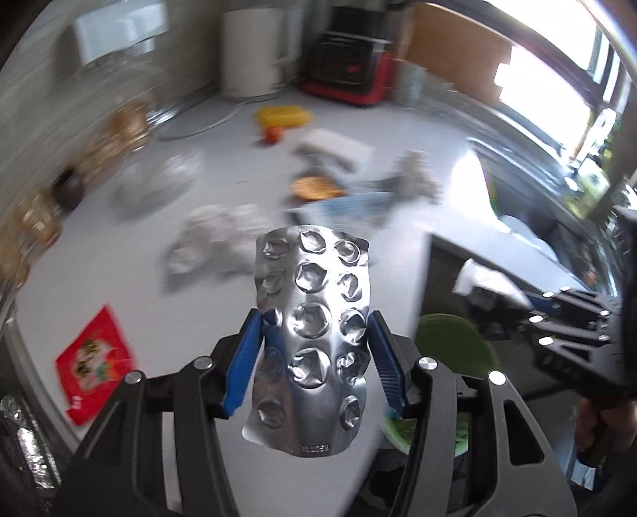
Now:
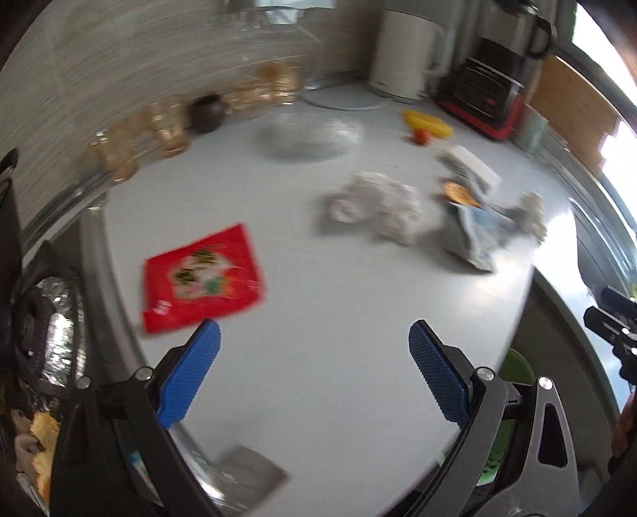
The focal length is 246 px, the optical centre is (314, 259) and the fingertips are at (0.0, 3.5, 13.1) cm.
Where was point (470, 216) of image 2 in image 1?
[325, 212]
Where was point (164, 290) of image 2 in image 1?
[73, 386]
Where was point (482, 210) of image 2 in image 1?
[344, 197]
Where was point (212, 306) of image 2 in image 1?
[106, 392]
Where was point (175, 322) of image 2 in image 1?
[89, 413]
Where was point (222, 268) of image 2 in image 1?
[104, 353]
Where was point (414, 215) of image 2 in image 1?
[258, 235]
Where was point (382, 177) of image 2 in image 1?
[212, 210]
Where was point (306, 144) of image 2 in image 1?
[150, 193]
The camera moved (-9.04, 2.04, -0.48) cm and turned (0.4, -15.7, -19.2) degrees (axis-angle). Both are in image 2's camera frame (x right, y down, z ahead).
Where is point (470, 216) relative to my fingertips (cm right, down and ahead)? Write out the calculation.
In image 1: (325, 212)
Lens distortion: too large to triangulate
Depth by eye ~ 24.1 cm
Right of the camera ~ 18.1 cm
Down from the camera ~ -5.0 cm
Offset = (right, down, depth) - fingertips = (18.1, -5.0, 24.1) - (0.0, 3.5, 13.1) = (18.1, -8.5, 11.0) cm
Between the fingers? no
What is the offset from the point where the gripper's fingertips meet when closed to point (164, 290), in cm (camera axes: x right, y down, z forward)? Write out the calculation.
In image 1: (73, 386)
Lens distortion: too large to triangulate
Depth by eye ~ 19.7 cm
Right of the camera ~ -14.0 cm
Down from the camera ~ 2.9 cm
Offset = (right, down, depth) - fingertips = (-14.0, 2.9, 19.7) - (0.0, 3.5, 13.1) = (-14.0, -0.6, 6.6) cm
Between the fingers? no
